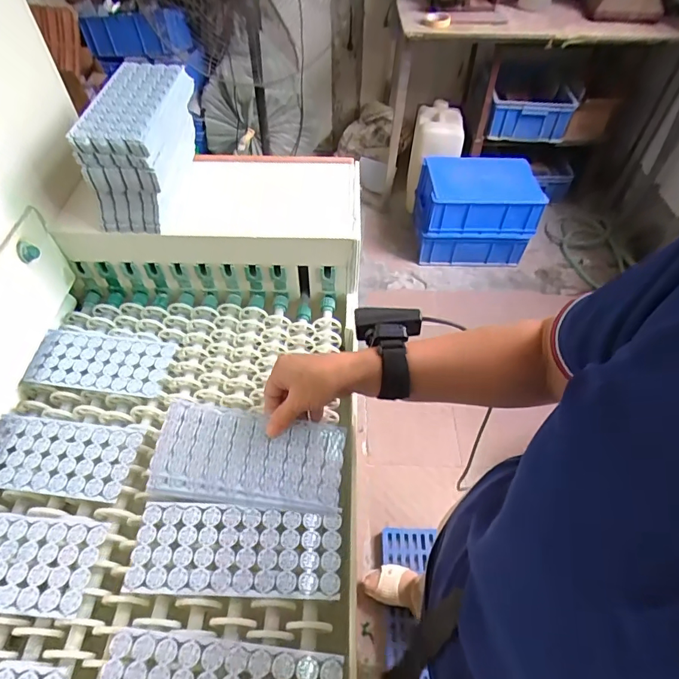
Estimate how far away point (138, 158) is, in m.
0.57
